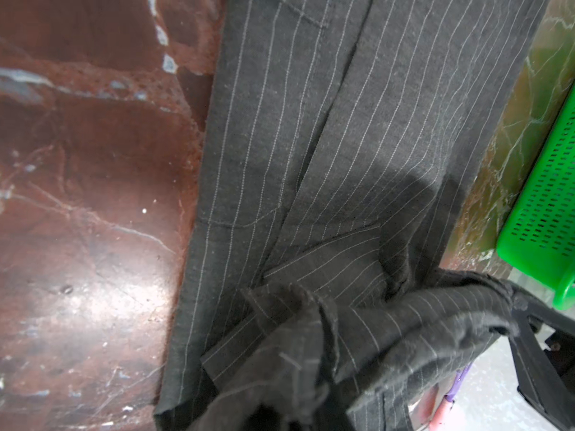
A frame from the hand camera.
Q1. Can you tell if pixel [83, 336] is closer to the camera than pixel [228, 415]? Format: JSON
A1. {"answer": false}

Q2. Depth of pixel [214, 305] from the viewer? Measure in cm. Format: JSON
A2. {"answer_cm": 14.5}

Q3. Which of these is closer to the viewer: pixel [530, 396] or pixel [217, 379]? Format: JSON
A3. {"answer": "pixel [217, 379]"}

Q4. I need to know: is pixel [202, 49] over 7 centimetres from the camera? Format: JSON
A4. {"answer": true}

